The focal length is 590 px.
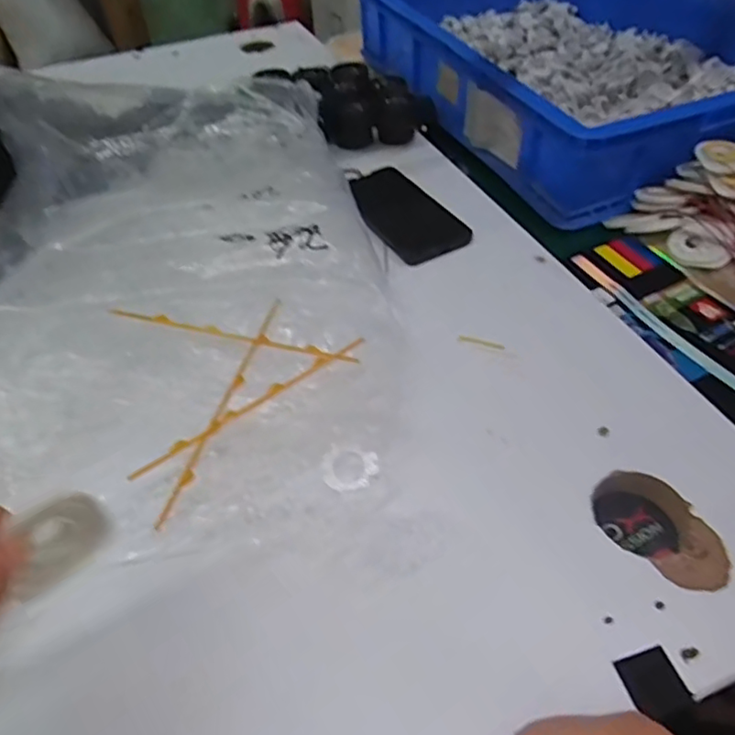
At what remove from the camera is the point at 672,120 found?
623 mm

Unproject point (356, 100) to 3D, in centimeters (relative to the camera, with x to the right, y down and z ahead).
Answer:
(-1.3, -33.0, 72.6)

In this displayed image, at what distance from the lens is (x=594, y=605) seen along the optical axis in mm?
344

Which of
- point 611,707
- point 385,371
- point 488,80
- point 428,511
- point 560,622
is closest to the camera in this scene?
point 611,707

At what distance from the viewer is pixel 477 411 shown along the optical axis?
443 millimetres

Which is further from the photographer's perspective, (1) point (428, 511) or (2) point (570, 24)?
(2) point (570, 24)

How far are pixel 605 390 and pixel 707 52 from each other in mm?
669

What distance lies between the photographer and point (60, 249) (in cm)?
45.1

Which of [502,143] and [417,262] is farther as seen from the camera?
[502,143]

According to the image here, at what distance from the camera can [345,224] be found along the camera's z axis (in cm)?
53.9

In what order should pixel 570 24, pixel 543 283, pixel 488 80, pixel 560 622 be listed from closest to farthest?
pixel 560 622 < pixel 543 283 < pixel 488 80 < pixel 570 24

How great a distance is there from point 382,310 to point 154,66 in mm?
800

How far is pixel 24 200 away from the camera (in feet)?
1.660

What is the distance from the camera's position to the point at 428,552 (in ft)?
1.216

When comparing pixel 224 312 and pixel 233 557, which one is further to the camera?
pixel 224 312

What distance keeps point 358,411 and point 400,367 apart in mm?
53

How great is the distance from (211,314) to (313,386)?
0.322 ft

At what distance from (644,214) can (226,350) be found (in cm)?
48.2

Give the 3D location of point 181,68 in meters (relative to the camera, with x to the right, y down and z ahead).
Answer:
(-0.318, -0.510, 1.002)

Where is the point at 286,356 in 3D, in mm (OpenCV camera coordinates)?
(-62, -9, 449)

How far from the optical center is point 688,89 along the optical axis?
2.525 feet

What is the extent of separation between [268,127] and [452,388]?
15.43 inches

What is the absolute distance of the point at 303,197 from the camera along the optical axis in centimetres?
53.0
